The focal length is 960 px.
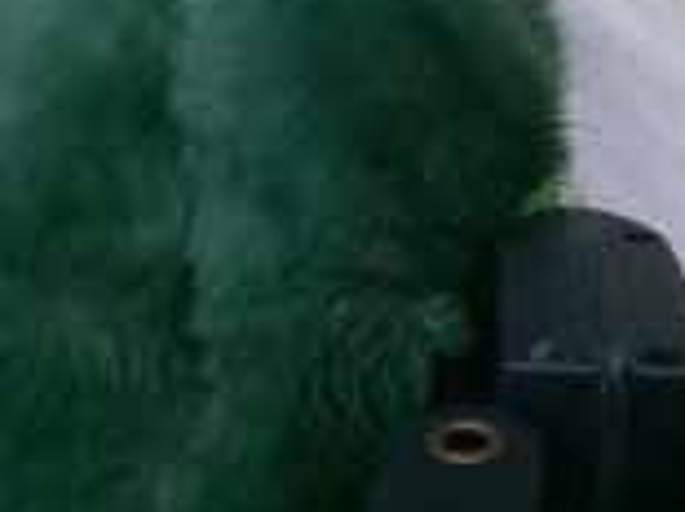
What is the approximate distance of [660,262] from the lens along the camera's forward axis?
0.088m

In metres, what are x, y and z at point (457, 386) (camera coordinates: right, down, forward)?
(0.011, 0.012, 0.086)

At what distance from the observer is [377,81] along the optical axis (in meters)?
0.092

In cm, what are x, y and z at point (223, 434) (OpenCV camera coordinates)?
(-1.0, 1.6, 8.9)

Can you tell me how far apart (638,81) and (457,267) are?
7.2 centimetres

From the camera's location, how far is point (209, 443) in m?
0.089

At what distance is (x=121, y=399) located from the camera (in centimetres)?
9.1

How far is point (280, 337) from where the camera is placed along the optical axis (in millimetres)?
89

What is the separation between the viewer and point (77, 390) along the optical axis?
0.091 metres

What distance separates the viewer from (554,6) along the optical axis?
0.156m

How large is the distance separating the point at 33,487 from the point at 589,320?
51mm

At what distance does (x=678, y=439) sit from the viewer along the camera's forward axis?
7.2 centimetres

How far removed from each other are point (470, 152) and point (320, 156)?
0.049ft

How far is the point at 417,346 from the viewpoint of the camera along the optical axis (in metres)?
0.089

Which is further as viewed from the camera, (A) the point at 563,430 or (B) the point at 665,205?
(B) the point at 665,205

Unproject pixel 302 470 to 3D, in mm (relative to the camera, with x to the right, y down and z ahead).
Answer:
(-3, 19, 87)

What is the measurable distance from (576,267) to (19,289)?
0.052 metres

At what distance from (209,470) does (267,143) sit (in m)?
0.030
